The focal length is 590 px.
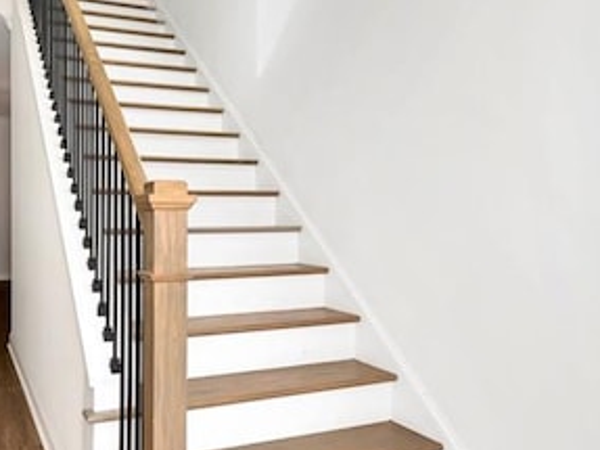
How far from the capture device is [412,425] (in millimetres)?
2230

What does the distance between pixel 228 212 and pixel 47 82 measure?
1.16m

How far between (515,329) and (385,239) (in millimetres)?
633

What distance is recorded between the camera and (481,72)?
79.0 inches

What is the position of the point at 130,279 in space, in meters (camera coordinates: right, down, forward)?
(-0.51, 0.16, 1.69)

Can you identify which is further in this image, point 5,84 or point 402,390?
point 5,84

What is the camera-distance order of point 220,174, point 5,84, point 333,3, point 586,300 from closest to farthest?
point 586,300
point 333,3
point 220,174
point 5,84

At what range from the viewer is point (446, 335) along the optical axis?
215cm

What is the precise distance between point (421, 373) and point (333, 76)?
1.32 meters

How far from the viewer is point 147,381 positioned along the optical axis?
138 centimetres

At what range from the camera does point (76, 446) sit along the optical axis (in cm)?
194

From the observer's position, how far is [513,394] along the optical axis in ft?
6.33

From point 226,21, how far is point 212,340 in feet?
7.45

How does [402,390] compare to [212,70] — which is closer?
[402,390]

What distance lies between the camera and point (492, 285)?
1983 millimetres

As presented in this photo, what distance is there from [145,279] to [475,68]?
4.28 ft

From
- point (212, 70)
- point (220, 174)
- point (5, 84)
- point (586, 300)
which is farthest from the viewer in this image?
point (5, 84)

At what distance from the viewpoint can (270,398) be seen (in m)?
2.04

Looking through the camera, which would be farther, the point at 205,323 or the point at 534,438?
the point at 205,323

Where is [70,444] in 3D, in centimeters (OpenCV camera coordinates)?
(-85, 80, 204)

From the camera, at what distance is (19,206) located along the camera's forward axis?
11.2 ft

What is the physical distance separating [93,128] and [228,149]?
1.33 meters

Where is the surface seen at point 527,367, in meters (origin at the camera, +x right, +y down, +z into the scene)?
(0.64, 0.41, 1.89)
